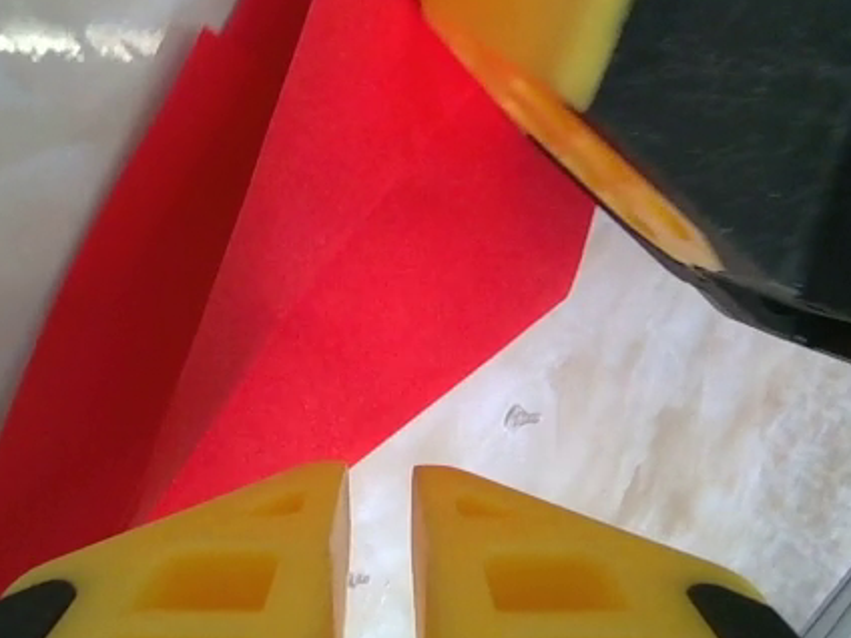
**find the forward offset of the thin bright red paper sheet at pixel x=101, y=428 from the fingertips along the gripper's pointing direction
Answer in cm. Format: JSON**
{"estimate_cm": 1.1}

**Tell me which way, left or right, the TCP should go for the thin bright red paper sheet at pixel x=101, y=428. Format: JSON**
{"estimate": "left"}

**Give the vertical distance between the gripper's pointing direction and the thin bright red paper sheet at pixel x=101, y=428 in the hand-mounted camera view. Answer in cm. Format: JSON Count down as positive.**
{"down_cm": -0.1}

